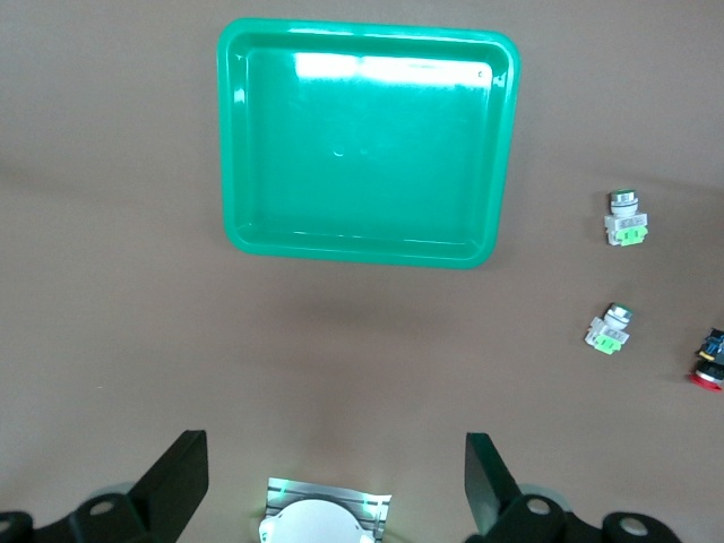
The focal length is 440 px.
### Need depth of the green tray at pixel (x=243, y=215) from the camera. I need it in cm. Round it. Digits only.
55

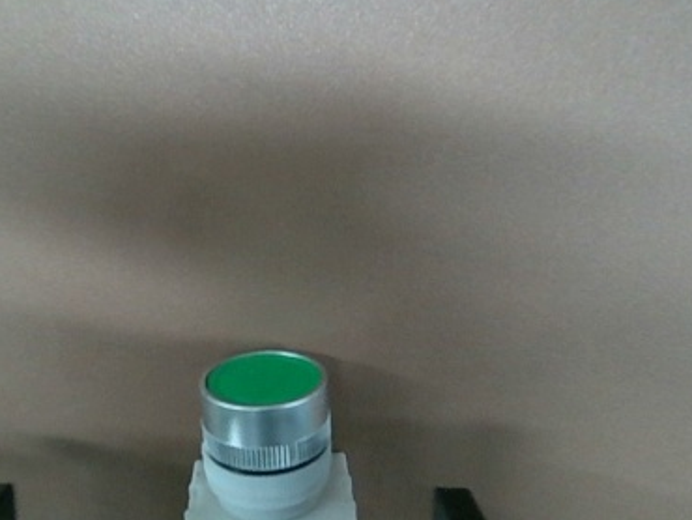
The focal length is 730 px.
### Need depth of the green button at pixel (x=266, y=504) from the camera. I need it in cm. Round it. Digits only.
15

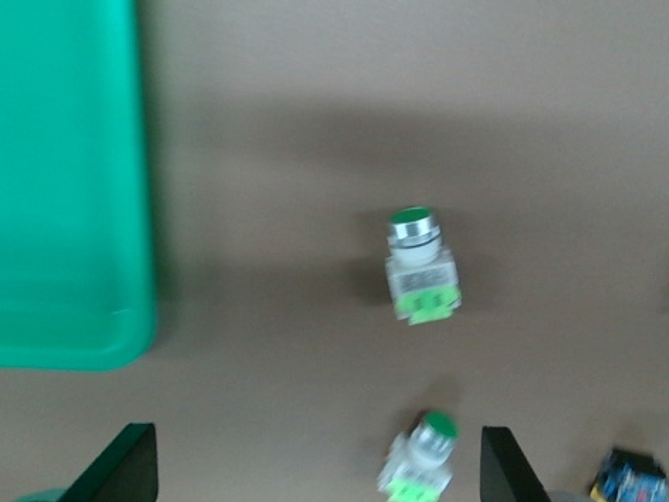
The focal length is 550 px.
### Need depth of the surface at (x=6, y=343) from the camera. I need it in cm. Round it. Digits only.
35

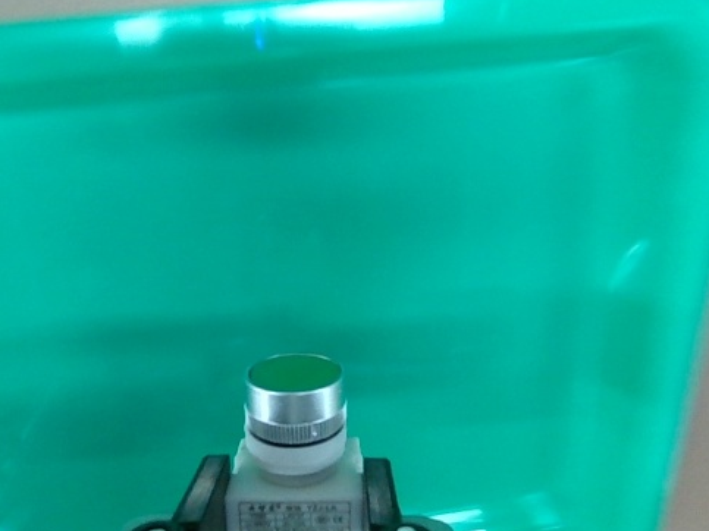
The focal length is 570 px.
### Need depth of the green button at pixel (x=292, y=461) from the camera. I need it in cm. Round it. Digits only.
15

